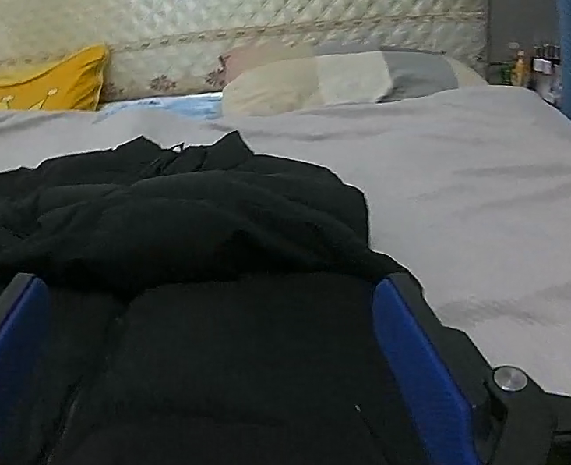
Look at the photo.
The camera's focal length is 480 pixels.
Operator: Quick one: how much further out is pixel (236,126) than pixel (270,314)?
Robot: ~52.2 cm
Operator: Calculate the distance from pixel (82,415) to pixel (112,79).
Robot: ~118.9 cm
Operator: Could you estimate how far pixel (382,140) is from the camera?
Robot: ~81.1 cm
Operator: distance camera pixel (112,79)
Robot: ~127.3 cm
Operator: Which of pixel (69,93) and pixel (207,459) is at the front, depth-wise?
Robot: Pixel (207,459)
